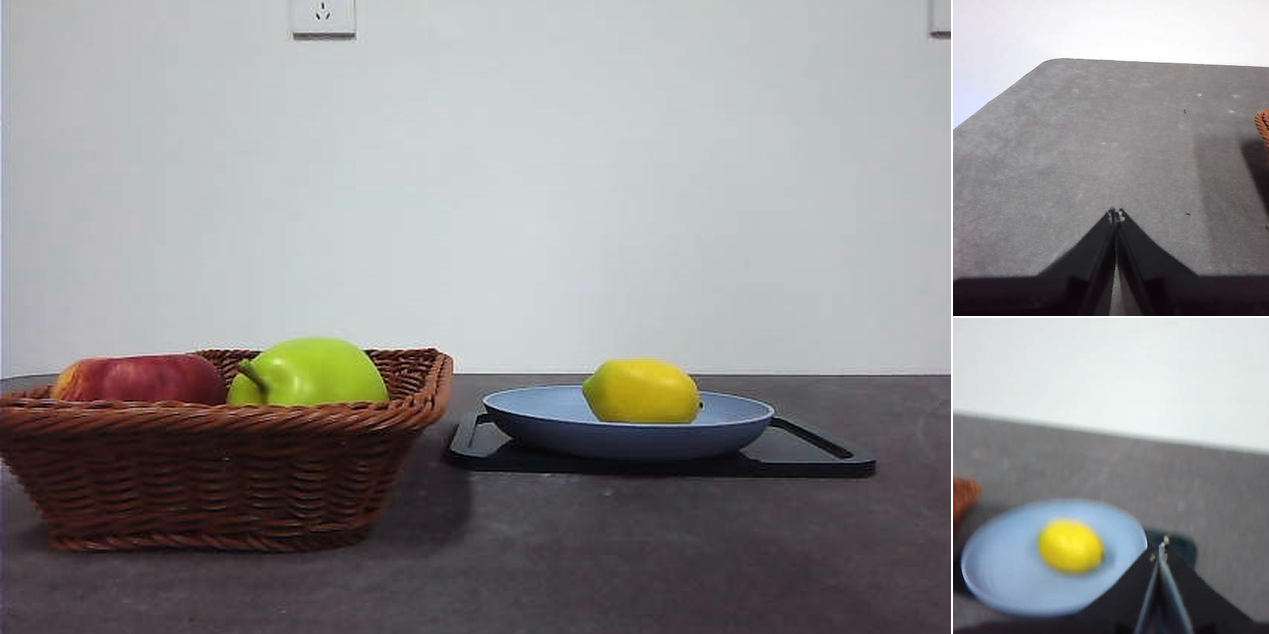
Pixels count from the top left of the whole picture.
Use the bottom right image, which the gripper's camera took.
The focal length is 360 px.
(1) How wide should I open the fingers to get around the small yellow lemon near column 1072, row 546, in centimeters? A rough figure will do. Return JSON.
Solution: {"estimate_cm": 7}
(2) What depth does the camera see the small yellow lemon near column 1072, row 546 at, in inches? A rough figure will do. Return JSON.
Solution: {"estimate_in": 15}
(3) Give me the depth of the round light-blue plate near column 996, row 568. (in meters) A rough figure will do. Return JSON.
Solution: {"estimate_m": 0.39}
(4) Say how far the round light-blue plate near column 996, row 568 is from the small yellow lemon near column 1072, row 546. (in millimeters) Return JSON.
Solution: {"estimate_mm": 94}
